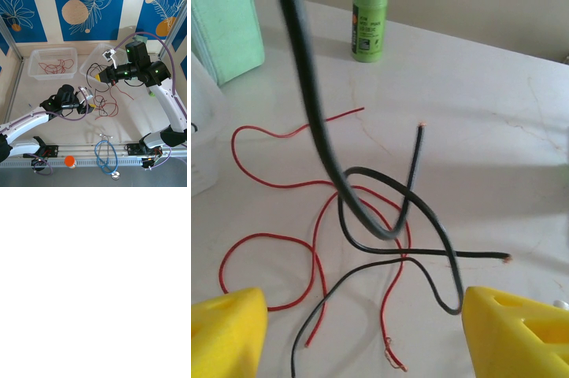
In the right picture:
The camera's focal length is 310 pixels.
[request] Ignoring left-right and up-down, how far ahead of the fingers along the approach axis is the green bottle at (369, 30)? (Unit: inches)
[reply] 17.4 in
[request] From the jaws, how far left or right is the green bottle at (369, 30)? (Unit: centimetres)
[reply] right by 1.0 cm
